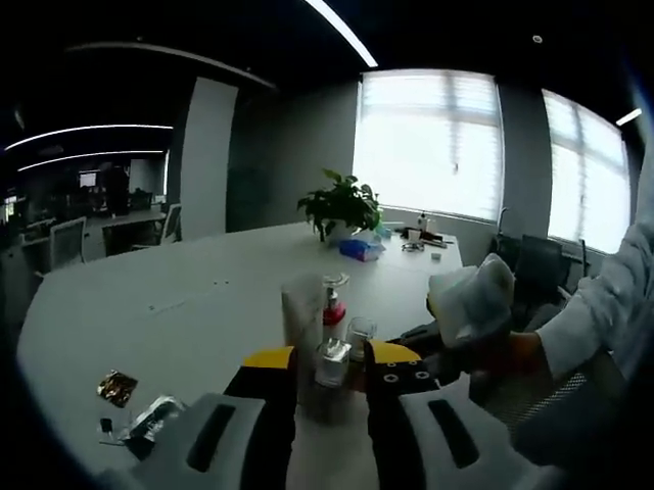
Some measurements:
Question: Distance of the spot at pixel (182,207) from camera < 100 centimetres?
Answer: No.

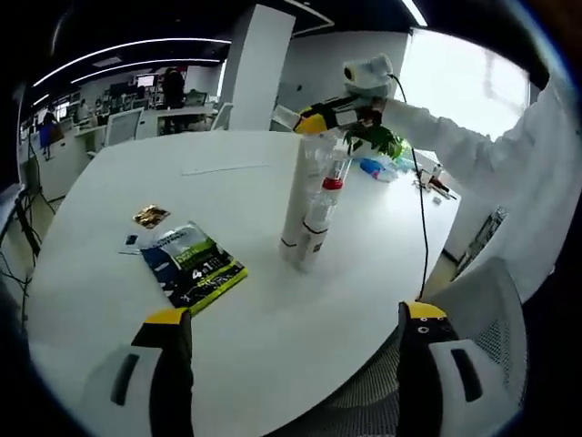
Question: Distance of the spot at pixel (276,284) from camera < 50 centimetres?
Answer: Yes.

